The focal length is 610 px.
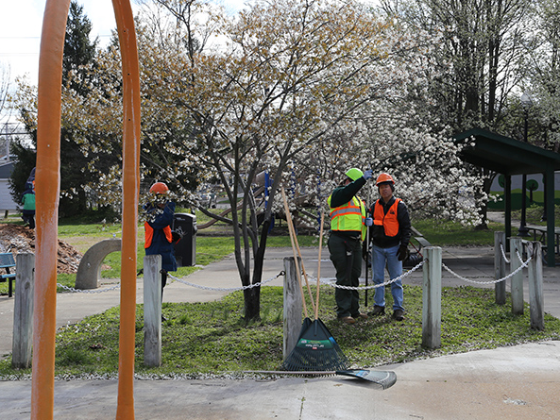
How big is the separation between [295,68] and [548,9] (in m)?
18.7

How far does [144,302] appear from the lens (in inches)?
244

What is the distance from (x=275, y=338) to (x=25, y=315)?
2.75m

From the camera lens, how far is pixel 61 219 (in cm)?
3599

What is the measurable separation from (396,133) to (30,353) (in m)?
10.6

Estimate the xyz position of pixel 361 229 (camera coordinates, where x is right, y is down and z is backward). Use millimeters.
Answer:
(1075, 261, -8075)

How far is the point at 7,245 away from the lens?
13.9 meters

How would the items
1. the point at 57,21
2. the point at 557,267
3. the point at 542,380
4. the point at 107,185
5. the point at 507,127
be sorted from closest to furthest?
the point at 57,21 < the point at 542,380 < the point at 107,185 < the point at 557,267 < the point at 507,127

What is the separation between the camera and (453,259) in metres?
16.4

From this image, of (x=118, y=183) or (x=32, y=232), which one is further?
(x=32, y=232)

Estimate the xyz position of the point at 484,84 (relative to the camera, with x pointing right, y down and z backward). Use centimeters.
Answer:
(813, -498, -2392)

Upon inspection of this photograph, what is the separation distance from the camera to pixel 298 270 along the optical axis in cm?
625

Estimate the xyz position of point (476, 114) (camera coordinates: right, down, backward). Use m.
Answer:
(7.70, -3.74, -23.70)

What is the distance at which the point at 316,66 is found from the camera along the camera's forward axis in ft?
25.2

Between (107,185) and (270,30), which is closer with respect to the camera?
(270,30)

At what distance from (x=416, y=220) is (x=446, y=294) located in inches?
664

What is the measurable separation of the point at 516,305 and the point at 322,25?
468 cm

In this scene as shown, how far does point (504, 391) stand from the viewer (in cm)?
528

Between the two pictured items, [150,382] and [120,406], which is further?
[150,382]

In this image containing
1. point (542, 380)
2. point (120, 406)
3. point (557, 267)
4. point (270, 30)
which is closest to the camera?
point (120, 406)

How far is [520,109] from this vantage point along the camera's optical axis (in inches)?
1057

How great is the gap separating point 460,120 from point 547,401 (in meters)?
20.5

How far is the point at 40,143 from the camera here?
107 inches
